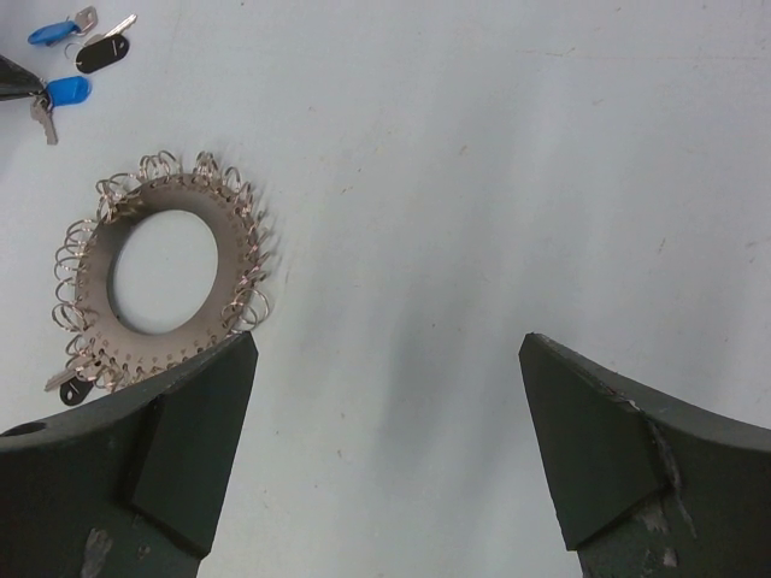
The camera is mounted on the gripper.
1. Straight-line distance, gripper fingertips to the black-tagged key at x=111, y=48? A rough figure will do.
37 cm
